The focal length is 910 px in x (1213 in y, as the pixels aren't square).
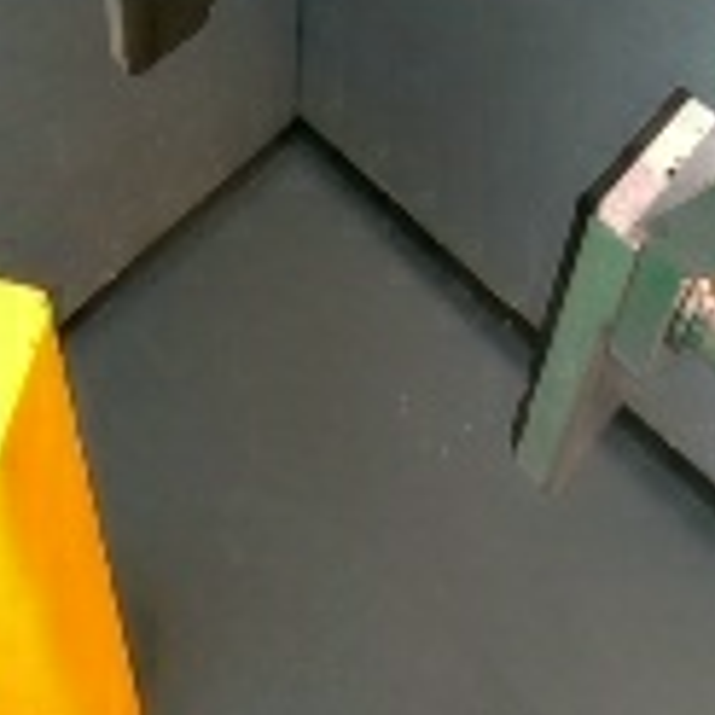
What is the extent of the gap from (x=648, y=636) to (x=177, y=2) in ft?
0.755

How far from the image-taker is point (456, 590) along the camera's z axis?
1.033ft

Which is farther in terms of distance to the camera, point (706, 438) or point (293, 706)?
point (706, 438)

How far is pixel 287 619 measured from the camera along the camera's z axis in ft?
0.999

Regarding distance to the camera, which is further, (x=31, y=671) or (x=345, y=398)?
(x=345, y=398)

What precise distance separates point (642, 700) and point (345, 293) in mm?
160

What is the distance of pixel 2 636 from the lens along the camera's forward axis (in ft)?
0.620

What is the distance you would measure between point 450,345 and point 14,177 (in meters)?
0.176

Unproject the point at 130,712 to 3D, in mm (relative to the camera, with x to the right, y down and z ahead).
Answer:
(-68, 80, 266)

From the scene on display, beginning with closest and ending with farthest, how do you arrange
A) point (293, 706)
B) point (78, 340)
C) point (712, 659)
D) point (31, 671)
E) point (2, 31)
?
1. point (31, 671)
2. point (293, 706)
3. point (712, 659)
4. point (2, 31)
5. point (78, 340)

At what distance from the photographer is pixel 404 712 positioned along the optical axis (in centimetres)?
29.3

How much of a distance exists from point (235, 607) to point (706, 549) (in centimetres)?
16.6

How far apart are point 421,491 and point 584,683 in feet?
0.241

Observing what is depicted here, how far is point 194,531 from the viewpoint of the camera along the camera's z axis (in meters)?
0.317

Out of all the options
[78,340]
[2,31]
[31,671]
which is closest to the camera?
[31,671]

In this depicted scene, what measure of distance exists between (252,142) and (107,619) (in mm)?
211

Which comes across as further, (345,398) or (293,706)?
(345,398)

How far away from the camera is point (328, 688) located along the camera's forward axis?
11.58 inches

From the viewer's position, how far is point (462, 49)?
36.5cm

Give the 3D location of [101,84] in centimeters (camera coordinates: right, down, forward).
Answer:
(-10.2, -8.2, 35.7)

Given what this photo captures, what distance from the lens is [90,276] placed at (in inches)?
14.27

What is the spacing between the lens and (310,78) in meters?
0.412

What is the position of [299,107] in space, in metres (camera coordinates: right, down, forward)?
(-0.027, -0.085, 0.418)
